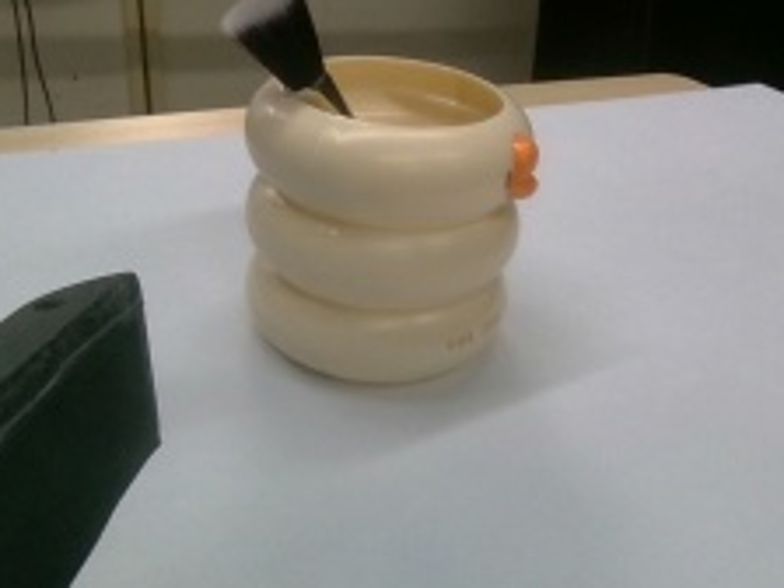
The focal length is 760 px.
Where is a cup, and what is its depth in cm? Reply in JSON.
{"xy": [386, 187], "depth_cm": 23.5}
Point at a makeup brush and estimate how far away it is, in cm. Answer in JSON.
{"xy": [267, 19], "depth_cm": 22.8}
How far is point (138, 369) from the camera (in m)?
0.09
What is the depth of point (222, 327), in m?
0.30
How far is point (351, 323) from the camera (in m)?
0.26
